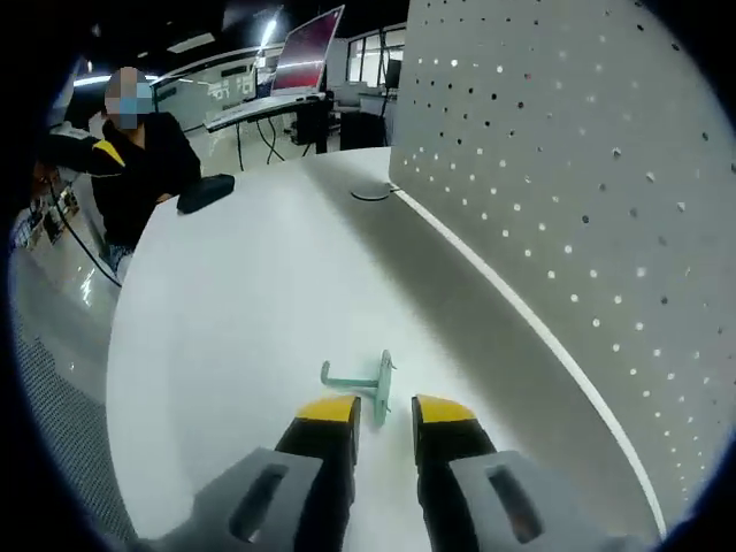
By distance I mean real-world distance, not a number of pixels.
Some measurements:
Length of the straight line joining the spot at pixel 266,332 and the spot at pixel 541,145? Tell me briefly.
Estimated: 9.1 inches.
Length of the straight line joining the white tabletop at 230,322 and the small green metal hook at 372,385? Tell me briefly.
Estimated: 4.5 inches.
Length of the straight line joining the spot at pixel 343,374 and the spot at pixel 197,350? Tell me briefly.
Estimated: 4.4 inches.
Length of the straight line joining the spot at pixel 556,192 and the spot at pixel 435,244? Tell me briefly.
Estimated: 5.2 inches.
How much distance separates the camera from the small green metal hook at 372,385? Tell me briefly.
5.4 inches from the camera.
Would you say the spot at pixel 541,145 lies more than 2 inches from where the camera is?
yes
